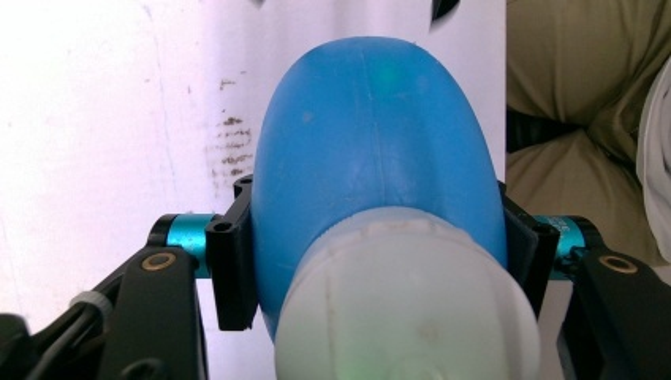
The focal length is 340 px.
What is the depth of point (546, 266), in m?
0.082
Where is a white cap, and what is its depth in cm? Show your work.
Position in the image: (405, 307)
Endpoints: (288, 293), (523, 293)
Apparent size = 523 - 288 = 235 px
Actual size ≈ 4.1 cm
Depth = focal length × actual size / apparent size = 340 × 4.1 / 235 = 5.9 cm
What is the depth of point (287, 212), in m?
0.082
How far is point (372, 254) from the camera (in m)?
0.062
